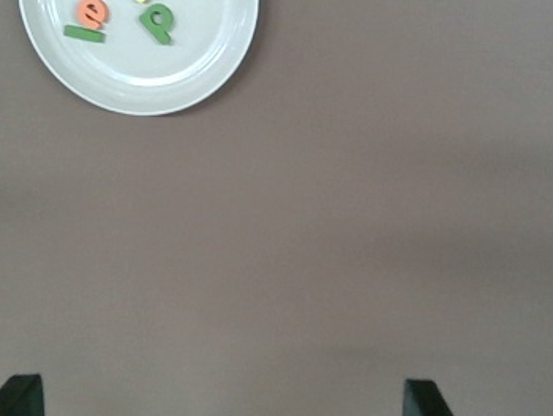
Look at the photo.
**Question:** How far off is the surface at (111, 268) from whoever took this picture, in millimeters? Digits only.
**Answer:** 605

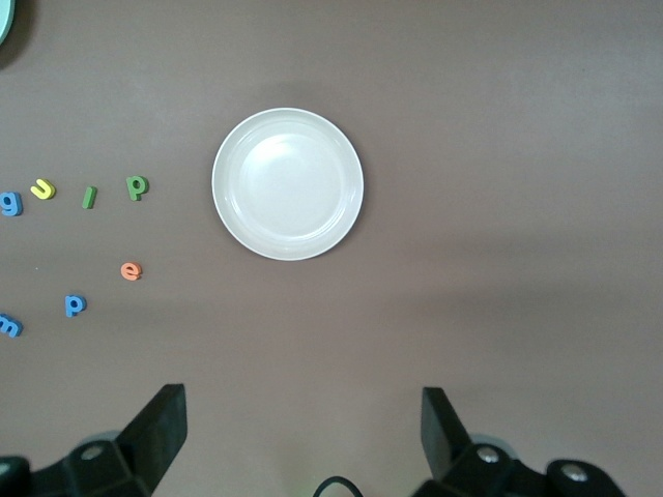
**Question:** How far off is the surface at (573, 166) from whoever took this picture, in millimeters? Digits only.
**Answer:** 537

